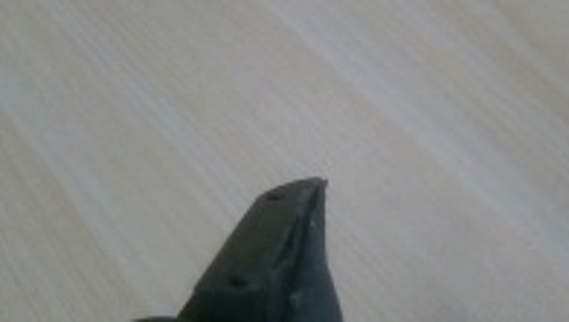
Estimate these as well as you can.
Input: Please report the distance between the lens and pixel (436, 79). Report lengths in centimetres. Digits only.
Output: 18.6
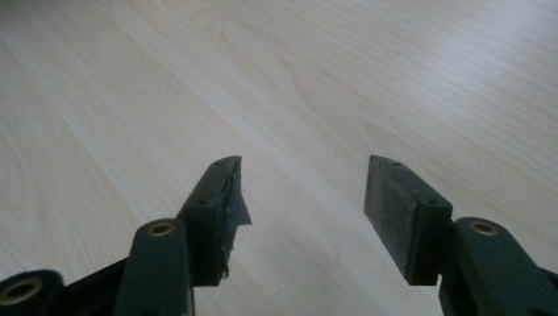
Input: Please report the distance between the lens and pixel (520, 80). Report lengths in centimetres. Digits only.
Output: 21.7
